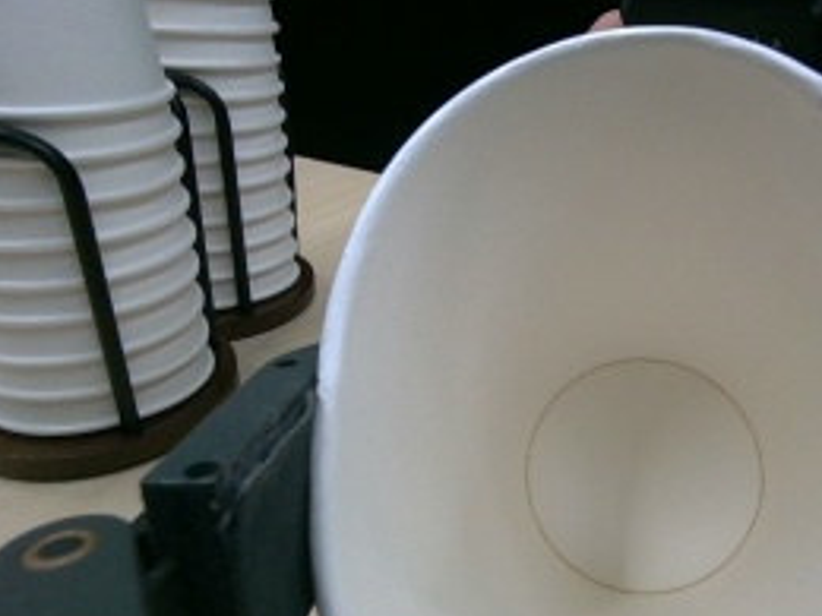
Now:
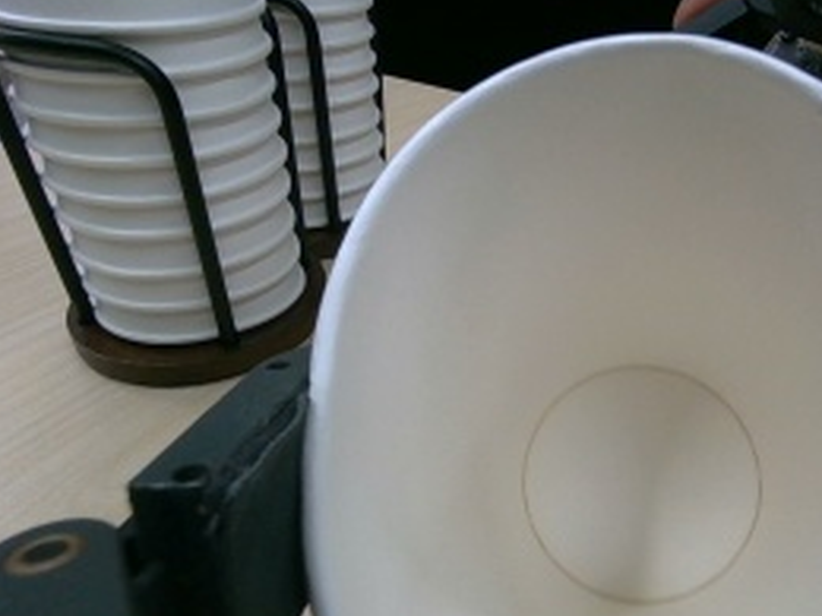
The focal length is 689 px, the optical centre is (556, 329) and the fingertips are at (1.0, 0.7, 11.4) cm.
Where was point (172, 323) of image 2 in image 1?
[67, 413]
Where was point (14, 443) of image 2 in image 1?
out of view
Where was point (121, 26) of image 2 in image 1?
[21, 112]
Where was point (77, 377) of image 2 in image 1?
out of view
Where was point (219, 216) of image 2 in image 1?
[123, 299]
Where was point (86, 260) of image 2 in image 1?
out of view
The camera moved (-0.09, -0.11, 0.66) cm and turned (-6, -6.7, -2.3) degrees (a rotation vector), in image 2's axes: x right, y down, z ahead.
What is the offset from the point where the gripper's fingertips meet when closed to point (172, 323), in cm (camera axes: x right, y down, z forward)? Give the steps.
Match in image 1: (67, 413)
Lens distortion: small
Corrected for the turn = (67, 413) rotated by (6, 6.7, 2.3) degrees = (180, 320)
Shift in x = 180 − 172 = 8 px, too small to triangulate
Depth ≈ 27.0 cm
Right of the camera ≈ -15.2 cm
Down from the camera ≈ -0.2 cm
Offset = (right, down, depth) − fingertips = (-15.2, -0.2, 27.0) − (1.0, 0.7, 11.4) = (-16.2, -0.9, 15.6) cm
Would closing now pinch that exact spot? no
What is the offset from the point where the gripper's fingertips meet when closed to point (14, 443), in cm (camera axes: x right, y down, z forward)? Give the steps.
Match in image 1: out of view, so can't triangulate
Depth ≈ 24.7 cm
Right of the camera ≈ -19.7 cm
Down from the camera ≈ 4.2 cm
Offset = (right, down, depth) − fingertips = (-19.7, 4.2, 24.7) − (1.0, 0.7, 11.4) = (-20.7, 3.5, 13.3) cm
Would closing now pinch that exact spot? no
